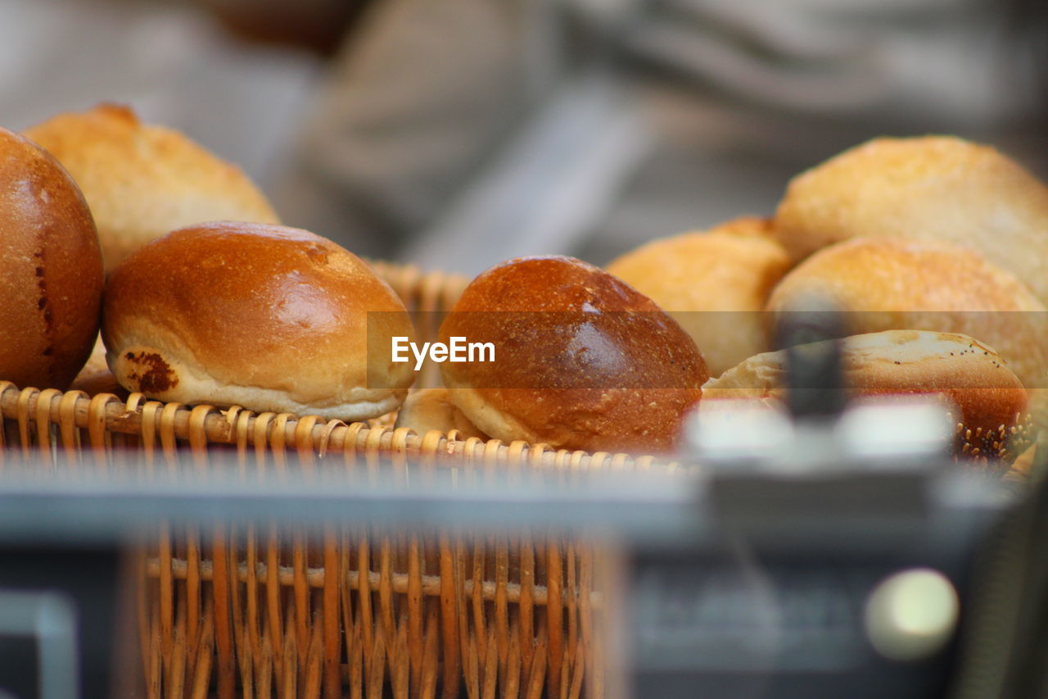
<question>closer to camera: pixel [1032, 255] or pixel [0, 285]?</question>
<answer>pixel [0, 285]</answer>
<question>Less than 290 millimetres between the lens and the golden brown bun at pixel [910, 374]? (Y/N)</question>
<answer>N</answer>
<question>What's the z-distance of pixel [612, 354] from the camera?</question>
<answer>approx. 473 millimetres</answer>
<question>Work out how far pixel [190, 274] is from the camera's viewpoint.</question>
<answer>approx. 473 millimetres</answer>
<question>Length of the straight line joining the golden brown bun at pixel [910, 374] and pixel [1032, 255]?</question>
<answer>approx. 147 millimetres</answer>
